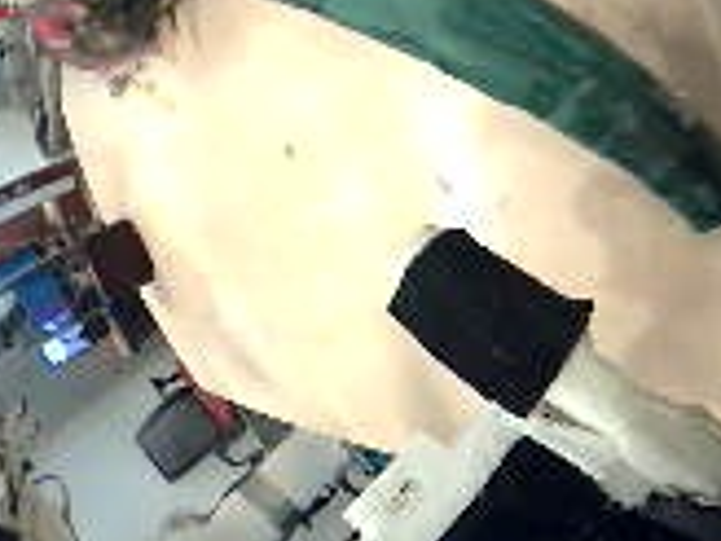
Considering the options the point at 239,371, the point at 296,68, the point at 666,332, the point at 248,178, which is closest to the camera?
the point at 666,332

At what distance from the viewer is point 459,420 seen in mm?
222

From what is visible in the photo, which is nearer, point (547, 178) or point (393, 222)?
point (547, 178)

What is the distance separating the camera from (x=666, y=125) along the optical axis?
0.07 meters

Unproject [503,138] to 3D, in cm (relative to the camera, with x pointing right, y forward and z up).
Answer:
(5.7, 11.8, 5.1)

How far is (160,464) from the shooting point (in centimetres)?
173.1

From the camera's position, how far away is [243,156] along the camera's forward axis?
0.709 ft

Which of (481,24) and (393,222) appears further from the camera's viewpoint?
(393,222)

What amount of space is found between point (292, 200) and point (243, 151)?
5.2cm

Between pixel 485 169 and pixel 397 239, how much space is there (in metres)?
0.06

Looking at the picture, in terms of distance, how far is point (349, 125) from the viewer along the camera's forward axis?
0.16 metres

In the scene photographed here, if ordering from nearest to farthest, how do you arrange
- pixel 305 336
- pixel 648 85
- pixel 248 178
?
pixel 648 85, pixel 248 178, pixel 305 336

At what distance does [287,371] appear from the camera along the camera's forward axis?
0.35 meters

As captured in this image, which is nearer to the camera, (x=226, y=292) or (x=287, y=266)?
(x=287, y=266)

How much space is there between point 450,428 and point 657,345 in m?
0.16

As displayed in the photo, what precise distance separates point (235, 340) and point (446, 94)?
37.3 centimetres

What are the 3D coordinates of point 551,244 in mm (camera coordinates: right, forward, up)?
(80, 127, 10)

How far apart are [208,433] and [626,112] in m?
2.42

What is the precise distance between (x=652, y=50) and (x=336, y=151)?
0.486 feet

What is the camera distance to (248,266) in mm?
285

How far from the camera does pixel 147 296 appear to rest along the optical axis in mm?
624

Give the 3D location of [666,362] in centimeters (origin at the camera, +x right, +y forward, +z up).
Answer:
(14.1, 11.7, -4.8)

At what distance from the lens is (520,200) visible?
0.414ft
